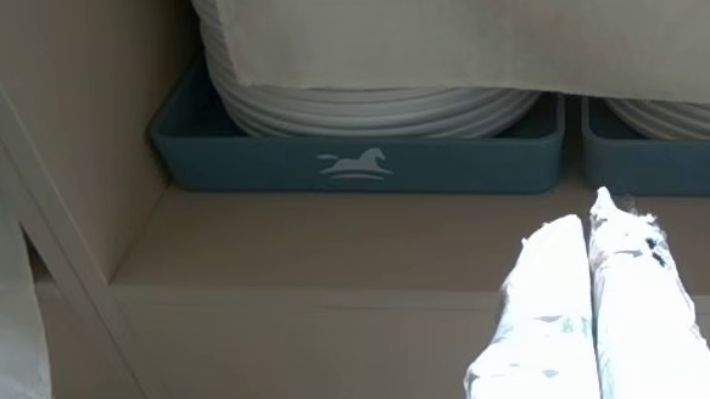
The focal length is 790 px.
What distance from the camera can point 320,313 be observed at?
1.441ft

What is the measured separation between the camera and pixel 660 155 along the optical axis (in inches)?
16.82

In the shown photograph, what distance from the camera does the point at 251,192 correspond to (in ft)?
1.66

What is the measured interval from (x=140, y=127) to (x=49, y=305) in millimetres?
115

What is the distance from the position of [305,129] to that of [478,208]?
0.11 metres

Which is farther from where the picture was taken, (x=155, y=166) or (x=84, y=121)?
(x=155, y=166)

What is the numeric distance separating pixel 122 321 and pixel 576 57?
11.57 inches

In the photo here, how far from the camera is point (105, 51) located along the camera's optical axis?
1.548 feet

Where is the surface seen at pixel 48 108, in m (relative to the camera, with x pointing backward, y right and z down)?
(-0.425, -0.145, -0.043)

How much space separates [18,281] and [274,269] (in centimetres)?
14.0

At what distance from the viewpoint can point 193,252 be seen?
472mm

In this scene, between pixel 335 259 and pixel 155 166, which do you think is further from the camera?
pixel 155 166

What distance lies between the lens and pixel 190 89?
540mm

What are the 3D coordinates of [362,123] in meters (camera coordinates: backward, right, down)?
(-0.467, 0.006, -0.044)

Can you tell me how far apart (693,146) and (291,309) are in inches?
9.58

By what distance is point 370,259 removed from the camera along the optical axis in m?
0.44

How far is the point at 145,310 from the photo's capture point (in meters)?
0.47

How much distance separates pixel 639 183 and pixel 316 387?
22.8 cm

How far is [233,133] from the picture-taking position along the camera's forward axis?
20.38 inches

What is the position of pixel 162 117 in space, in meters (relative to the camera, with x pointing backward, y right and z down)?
(-0.509, -0.111, -0.048)
